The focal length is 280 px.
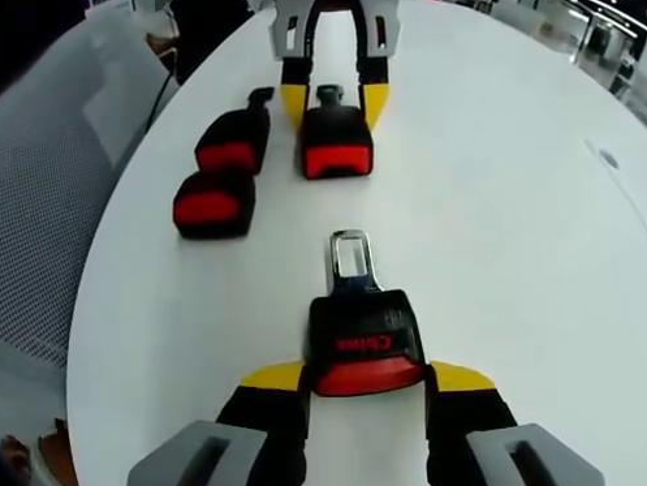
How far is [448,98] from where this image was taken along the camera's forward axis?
278mm

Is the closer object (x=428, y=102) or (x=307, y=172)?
(x=307, y=172)

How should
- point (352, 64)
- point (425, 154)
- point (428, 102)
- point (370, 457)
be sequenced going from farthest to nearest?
1. point (352, 64)
2. point (428, 102)
3. point (425, 154)
4. point (370, 457)

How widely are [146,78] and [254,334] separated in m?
0.387

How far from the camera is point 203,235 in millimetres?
172

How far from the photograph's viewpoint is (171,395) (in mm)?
126

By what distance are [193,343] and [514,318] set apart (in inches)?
7.68

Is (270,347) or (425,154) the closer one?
(270,347)

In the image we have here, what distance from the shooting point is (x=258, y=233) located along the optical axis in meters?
0.182

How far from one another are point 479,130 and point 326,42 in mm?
336

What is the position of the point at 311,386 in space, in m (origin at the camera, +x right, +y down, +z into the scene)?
(-0.007, 0.062, 0.109)

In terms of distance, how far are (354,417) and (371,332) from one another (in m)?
0.051

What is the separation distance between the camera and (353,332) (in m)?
0.112

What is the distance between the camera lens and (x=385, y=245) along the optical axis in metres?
0.172

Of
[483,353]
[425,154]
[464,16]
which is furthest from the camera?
[464,16]

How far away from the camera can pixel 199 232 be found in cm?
16.9

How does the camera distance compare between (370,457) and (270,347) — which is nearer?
(370,457)

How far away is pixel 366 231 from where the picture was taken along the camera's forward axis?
0.179 m

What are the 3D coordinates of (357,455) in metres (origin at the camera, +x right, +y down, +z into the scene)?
(0.013, 0.107, 0.108)

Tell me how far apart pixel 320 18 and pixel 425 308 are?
72.7 centimetres

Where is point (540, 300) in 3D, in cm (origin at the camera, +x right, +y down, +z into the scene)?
(14.4, 4.1, 14.1)

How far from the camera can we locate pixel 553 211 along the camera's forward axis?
179 mm

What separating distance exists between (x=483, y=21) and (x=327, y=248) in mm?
1201
